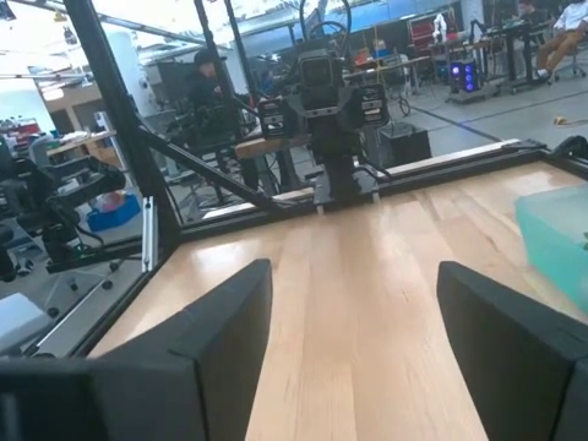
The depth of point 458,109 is 4.609 m.
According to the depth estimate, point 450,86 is 4.762 m from the camera.
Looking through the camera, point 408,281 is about 0.456 m away.
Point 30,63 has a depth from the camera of 4.130 m.
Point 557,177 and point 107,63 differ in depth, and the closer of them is point 557,177.
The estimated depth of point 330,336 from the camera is 0.402 m.
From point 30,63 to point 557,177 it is 4.887 m.
